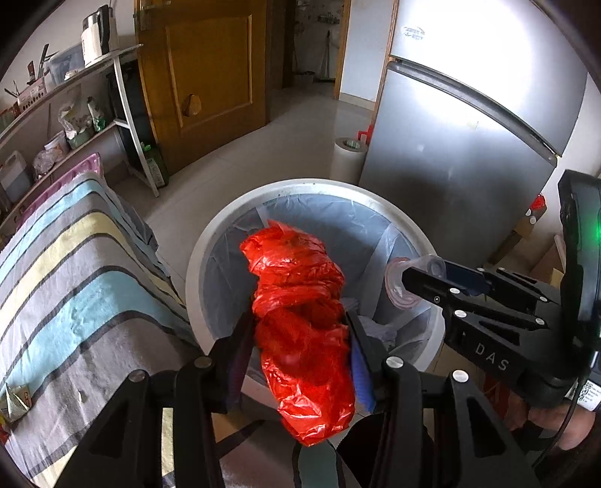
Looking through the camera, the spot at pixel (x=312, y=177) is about 1062 millimetres away.
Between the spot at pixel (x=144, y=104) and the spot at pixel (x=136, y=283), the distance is 1042 millimetres.
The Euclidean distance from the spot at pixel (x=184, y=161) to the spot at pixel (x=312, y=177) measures 681 millimetres.
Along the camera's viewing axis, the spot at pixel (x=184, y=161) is 1048 millimetres out.
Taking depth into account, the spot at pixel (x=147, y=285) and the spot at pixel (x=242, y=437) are 172 millimetres apart.
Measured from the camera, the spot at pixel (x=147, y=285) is 201 millimetres away.
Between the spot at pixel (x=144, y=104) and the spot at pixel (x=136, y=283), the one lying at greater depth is the spot at pixel (x=144, y=104).
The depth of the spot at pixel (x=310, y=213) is 281 millimetres.
